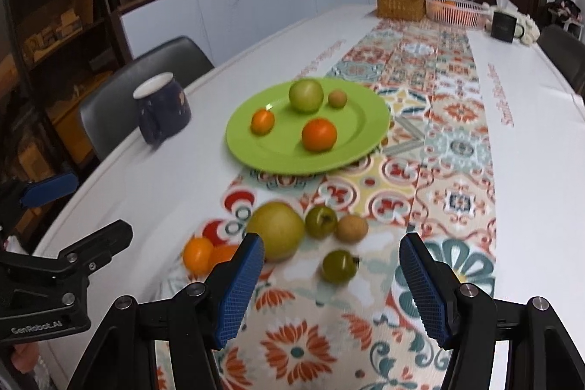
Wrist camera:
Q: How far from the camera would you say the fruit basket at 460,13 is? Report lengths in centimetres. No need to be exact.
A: 72 cm
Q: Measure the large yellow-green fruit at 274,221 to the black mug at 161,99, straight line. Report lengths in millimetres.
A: 291 mm
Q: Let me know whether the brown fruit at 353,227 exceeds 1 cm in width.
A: Yes
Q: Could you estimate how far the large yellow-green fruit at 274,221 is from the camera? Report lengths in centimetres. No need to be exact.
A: 20 cm
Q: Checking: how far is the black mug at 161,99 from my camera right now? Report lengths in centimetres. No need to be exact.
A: 34 cm
